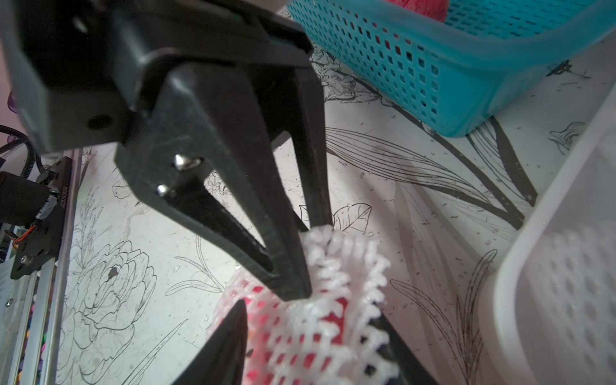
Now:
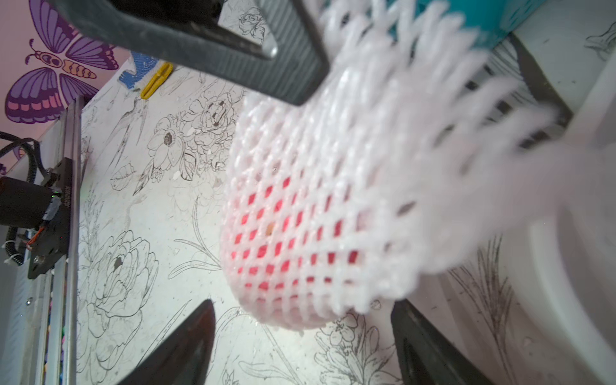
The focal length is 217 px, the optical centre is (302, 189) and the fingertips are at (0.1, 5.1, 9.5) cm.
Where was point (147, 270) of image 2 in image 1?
[144, 284]
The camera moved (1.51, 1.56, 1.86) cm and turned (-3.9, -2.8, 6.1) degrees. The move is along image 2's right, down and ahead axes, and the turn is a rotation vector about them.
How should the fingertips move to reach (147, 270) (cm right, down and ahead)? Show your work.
Same point in image 1: (144, 284)
Lens distortion: small
Corrected for the turn = (144, 284) rotated by (3.9, 2.8, -6.1) degrees = (173, 279)
Shift in x = 173 - 147 = 26 px
Pixels from centre = 173 - 302 = -129 px
Depth = (focal length · move right - pixels from centre · move ahead) / shift = (217 · 1.51 - (-129) · 1.86) / 26 = (327.67 - (-239.94)) / 26 = 567.61 / 26 = 21.8 cm
Right of the camera ≈ -15.6 cm
Down from the camera ≈ 7.7 cm
Offset = (right, down, depth) - fingertips = (-15.6, 7.7, 21.8) - (0.1, 5.1, 9.5) = (-15.7, 2.6, 12.3) cm
Between the fingers? no
